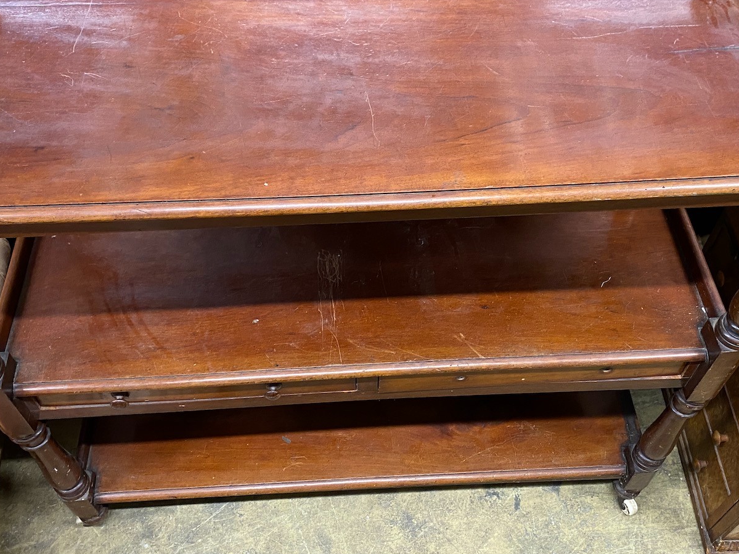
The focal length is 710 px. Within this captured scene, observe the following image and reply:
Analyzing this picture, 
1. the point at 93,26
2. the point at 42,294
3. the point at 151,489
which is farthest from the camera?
the point at 151,489

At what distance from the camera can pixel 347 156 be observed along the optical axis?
0.81 m

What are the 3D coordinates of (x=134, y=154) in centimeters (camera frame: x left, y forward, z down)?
(26, 80, -14)

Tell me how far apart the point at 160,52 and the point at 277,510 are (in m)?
0.96

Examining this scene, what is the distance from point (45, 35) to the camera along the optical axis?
3.00 ft

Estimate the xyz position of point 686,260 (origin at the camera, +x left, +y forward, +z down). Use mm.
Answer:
(-517, 1147, -26)

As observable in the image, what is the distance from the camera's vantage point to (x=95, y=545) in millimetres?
1431

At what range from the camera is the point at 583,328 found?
3.58 ft

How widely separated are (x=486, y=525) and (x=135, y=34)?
1115mm

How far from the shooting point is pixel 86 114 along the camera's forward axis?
32.8 inches

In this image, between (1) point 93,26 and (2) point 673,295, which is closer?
(1) point 93,26

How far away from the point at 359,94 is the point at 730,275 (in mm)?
908

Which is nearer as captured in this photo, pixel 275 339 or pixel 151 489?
pixel 275 339

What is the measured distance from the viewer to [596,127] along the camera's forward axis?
2.71 feet

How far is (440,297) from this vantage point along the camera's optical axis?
3.68 feet

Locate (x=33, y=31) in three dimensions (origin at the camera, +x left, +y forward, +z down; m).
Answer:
(0.43, 0.92, -0.32)

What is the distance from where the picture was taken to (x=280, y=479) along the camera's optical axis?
1.36 meters

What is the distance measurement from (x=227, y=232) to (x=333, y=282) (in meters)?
0.20

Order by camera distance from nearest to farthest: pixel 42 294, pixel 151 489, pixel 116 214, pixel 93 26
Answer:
pixel 116 214
pixel 93 26
pixel 42 294
pixel 151 489

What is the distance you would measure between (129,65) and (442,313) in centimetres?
57

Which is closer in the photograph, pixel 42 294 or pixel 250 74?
pixel 250 74

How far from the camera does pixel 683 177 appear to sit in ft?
2.55

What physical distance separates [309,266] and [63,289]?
15.0 inches
